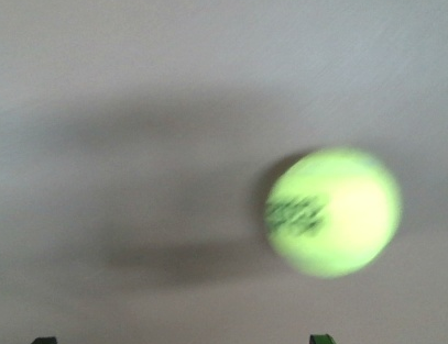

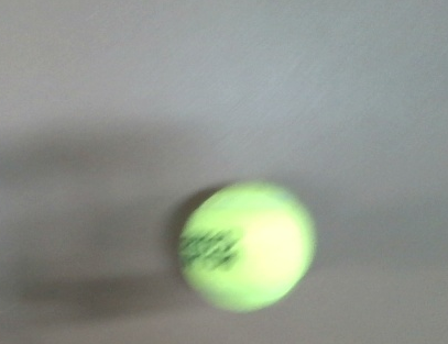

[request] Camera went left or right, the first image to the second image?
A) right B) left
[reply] A
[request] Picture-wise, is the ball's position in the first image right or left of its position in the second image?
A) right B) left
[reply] A
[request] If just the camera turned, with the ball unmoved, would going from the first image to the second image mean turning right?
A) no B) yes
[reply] B
